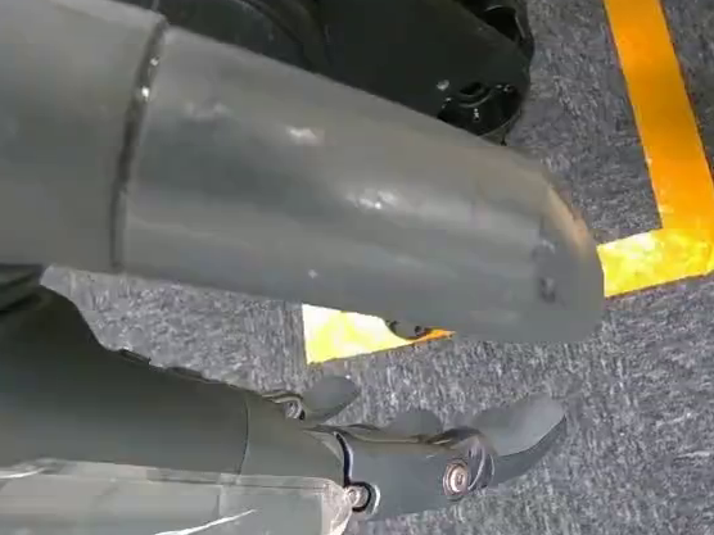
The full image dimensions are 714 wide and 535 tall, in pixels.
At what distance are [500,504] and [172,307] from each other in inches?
23.30

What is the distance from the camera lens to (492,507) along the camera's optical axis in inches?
24.40

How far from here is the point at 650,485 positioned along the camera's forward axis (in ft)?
1.790

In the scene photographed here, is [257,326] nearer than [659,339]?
No

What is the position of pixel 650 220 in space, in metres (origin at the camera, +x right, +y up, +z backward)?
(0.339, 0.055, -0.608)

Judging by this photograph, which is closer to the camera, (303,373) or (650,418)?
(650,418)

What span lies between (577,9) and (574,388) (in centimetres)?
50.1

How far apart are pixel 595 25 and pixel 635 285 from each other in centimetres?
35.6

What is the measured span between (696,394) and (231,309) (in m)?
0.641

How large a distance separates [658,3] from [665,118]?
165mm

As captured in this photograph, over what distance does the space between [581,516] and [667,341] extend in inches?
8.31

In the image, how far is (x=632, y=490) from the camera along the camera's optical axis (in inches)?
21.77

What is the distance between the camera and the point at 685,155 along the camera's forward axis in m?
0.608

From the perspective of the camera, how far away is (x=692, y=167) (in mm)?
600

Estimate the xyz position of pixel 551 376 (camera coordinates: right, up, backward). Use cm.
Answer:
(22.5, -12.6, -62.1)

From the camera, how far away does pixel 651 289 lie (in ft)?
1.933

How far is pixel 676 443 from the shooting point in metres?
0.543

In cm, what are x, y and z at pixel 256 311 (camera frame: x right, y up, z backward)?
(-14.8, -6.6, -85.4)

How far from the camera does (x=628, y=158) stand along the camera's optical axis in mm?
638

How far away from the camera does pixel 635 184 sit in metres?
0.627
